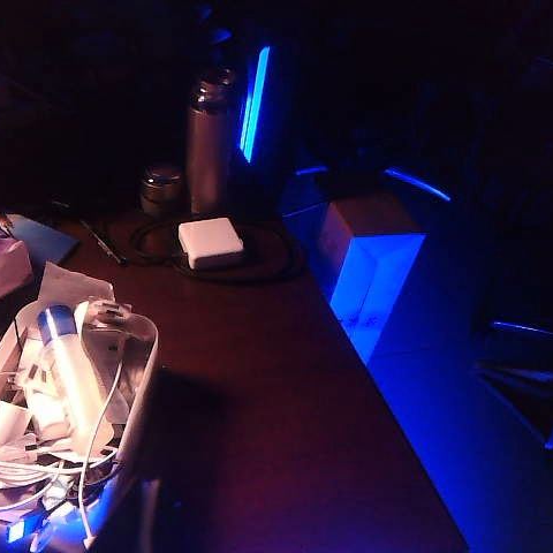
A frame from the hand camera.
> real length of the bottle at column 211, row 112, in m? Format: JSON
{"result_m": 0.211}
> Does the bottle at column 211, row 112 fit in 0.08 meters of space side to side? Format: JSON
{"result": true}
